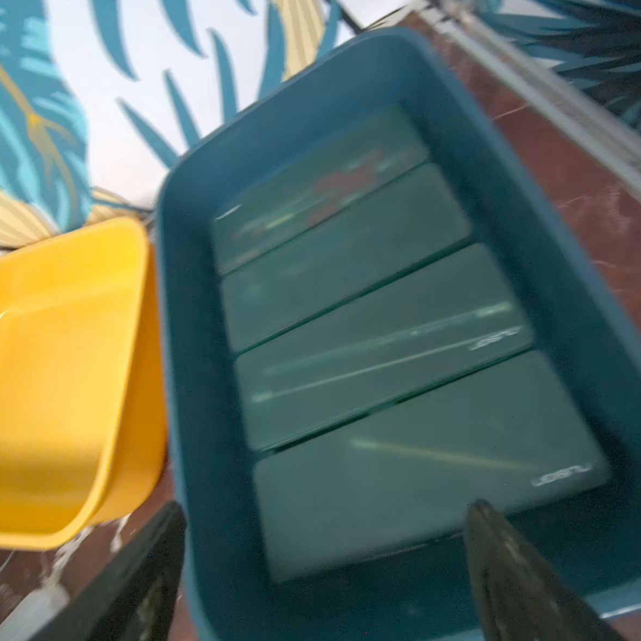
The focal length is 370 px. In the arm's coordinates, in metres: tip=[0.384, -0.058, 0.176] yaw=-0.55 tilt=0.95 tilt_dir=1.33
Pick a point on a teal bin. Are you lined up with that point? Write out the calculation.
Teal bin: at (625, 538)
Where the gripper would land, going straight down: (414, 502)
Offset right in the image ≈ 0.091 m
Offset up in the image ≈ -0.010 m
Image right, in the arm's axes = (cos(yaw), sin(yaw)) = (cos(-0.55), sin(-0.55)) = (0.853, -0.523)
Image up, in the arm's axes = (-sin(yaw), cos(yaw)) = (0.523, 0.853)
Move = offset right × image right + offset up × image up = 0.091 × (0.853, -0.523) + (-0.010) × (0.523, 0.853) = (0.072, -0.056) m
New position = tip + move = (0.384, -0.058) + (0.072, -0.056) = (0.456, -0.114) m
Length of the move = √(0.072² + (-0.056)²) = 0.091 m
Lined up (within 0.02 m)? 0.091 ≥ 0.02, so no
